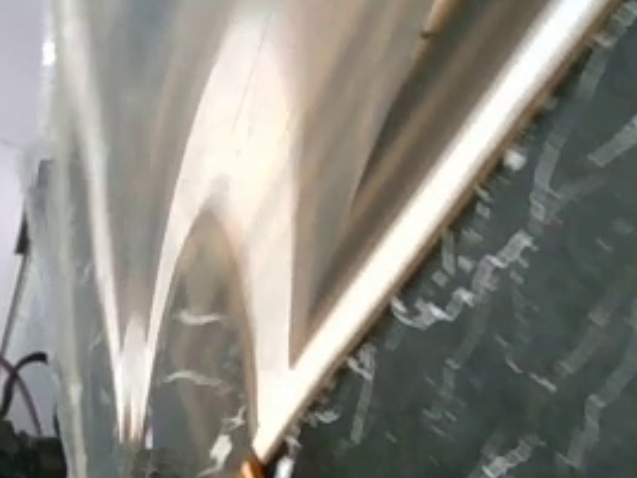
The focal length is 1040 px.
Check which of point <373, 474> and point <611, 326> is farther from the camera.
point <373, 474>

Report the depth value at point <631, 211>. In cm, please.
about 32.6 centimetres

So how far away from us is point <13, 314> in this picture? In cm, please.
about 94.0 centimetres

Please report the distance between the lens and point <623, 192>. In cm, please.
about 32.9 centimetres

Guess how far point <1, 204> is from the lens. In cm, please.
about 88.0 centimetres

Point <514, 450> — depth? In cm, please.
about 35.6 centimetres

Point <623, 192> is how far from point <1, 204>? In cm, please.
about 66.3 centimetres

